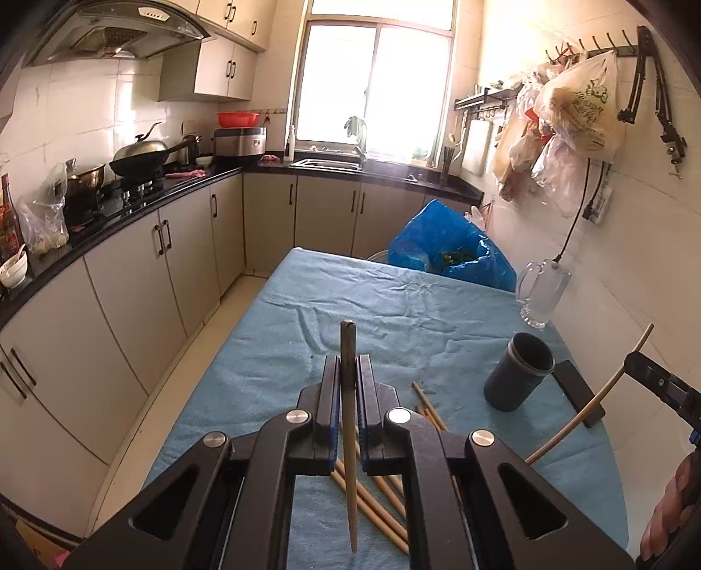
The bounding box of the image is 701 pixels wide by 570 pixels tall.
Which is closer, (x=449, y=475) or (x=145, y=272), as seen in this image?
(x=449, y=475)

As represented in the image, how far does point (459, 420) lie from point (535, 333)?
34.5cm

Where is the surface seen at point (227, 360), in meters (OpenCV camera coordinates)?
(-0.174, 0.097, 0.352)

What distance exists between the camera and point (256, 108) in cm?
164.3

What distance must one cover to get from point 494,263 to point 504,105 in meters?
1.000

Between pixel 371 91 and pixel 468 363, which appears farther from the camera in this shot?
pixel 371 91

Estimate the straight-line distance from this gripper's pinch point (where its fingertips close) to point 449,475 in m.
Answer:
0.083

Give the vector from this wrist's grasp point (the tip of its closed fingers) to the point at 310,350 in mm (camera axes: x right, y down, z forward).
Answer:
(-57, 51, 270)

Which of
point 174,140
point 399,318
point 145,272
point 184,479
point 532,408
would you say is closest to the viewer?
point 184,479

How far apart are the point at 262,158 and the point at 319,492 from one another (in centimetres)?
188.4

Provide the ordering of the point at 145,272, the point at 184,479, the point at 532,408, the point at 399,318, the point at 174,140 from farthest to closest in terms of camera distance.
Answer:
the point at 174,140 > the point at 145,272 > the point at 399,318 > the point at 532,408 > the point at 184,479

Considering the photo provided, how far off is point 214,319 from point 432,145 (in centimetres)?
195.6

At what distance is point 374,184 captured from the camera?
141.9 cm

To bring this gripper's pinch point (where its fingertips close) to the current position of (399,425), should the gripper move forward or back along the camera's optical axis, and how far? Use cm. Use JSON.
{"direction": "back", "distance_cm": 5.7}

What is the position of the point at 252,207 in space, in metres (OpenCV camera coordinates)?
(-0.604, -0.542, 1.563)

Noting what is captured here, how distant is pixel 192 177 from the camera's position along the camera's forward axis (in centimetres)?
108.8

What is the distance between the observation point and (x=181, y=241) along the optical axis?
1.018m

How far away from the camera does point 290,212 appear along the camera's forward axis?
5.124 ft

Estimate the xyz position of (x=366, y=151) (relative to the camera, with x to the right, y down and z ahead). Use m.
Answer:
(0.126, -0.996, 1.699)

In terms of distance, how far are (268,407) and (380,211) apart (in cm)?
136.7

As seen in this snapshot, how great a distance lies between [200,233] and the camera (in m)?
1.162

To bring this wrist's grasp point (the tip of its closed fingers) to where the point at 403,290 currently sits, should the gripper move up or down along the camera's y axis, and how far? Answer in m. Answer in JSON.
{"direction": "up", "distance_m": 0.042}

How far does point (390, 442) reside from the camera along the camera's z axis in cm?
7.1

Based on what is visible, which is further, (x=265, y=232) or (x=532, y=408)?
(x=265, y=232)

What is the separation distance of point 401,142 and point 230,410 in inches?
81.80

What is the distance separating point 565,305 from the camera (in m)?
0.617

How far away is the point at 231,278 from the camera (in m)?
1.633
